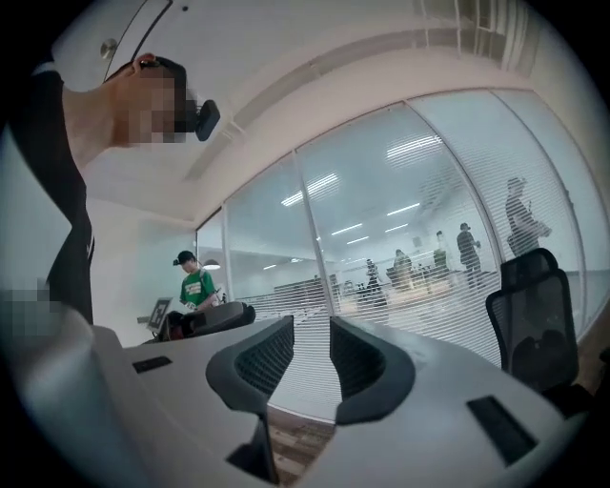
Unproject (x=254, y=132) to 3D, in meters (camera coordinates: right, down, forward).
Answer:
(-0.584, -1.276, 1.359)

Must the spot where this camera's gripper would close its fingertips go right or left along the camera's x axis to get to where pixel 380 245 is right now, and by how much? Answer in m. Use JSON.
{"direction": "right", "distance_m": 0.394}

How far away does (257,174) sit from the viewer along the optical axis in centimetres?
119.9

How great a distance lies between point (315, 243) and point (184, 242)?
71.78 inches

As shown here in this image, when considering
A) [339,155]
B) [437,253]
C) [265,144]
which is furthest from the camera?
[265,144]

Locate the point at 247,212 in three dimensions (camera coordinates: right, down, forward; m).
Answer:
(-0.509, -0.271, 1.185)

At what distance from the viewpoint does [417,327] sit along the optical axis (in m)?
0.540

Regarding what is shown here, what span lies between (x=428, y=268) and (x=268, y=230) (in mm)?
1012

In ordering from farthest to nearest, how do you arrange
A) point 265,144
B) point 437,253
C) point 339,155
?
point 265,144
point 339,155
point 437,253

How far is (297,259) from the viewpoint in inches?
35.15

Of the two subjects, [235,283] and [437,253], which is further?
[235,283]

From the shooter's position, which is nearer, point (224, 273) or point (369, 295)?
point (369, 295)

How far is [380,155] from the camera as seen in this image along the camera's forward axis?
2.399 ft

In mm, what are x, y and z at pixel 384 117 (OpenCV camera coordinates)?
(535, -855, 721)

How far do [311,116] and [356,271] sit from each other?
4.235 feet

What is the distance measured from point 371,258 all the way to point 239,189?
4.297 feet

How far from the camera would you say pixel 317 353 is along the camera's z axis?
74.0cm

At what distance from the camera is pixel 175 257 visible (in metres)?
1.462

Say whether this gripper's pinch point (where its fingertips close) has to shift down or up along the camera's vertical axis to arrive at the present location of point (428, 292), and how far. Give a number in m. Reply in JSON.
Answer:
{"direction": "down", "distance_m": 0.182}

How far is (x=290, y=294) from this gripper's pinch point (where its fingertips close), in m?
0.830

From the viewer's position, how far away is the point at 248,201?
1199mm

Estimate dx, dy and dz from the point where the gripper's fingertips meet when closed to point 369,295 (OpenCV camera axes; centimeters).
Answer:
(33.3, 21.8, 57.6)

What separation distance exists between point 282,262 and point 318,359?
65.6 cm

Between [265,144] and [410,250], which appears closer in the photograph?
[410,250]

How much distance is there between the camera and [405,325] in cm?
57.1

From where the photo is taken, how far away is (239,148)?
1.454 meters

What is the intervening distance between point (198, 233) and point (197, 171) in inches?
38.93
